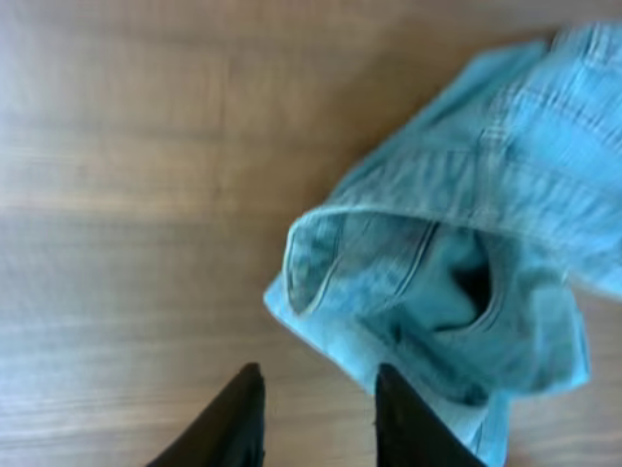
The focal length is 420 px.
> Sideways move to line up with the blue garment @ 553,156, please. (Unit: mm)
right by 142
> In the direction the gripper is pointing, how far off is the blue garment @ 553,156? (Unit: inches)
7.2
